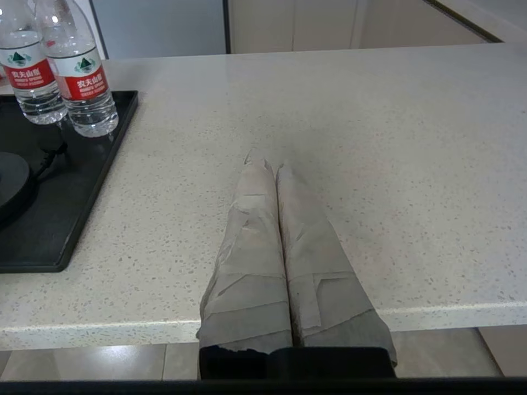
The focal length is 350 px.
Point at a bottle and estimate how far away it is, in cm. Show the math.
Pixel: (62, 23)
Edge pixels: (54, 72), (99, 58)
Span in pixels = sqrt((99 - 54)^2 + (72 - 58)^2) = 47 px
Physical span ≈ 6.0 cm
Depth = focal length * physical span / span in pixels = 350 * 6.0 / 47 = 44.7 cm
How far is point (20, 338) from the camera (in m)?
0.305
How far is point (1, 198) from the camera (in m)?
0.386
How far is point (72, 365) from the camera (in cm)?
111.7
